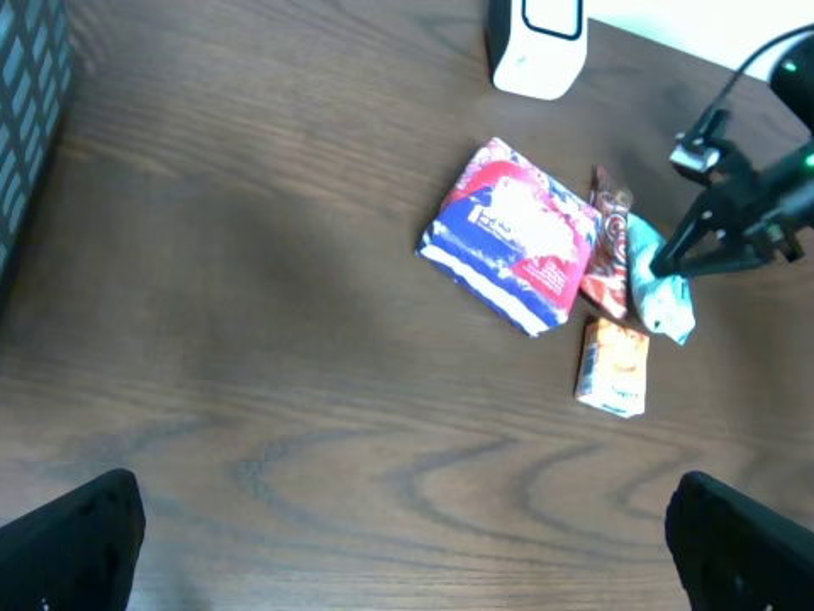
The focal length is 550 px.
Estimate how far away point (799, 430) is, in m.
0.57
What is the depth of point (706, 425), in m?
0.53
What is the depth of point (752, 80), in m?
0.76
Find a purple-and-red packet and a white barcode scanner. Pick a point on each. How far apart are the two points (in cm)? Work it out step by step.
Purple-and-red packet: at (511, 235), depth ≈ 46.3 cm
White barcode scanner: at (538, 28), depth ≈ 52.4 cm
Difference in the image plane ≈ 21.0 cm
Depth difference = 52.4 − 46.3 = 6.1 cm
Straight-line distance = √(difference in the image plane² + depth difference²) = √(21.0² + 6.1²) = 21.9 cm
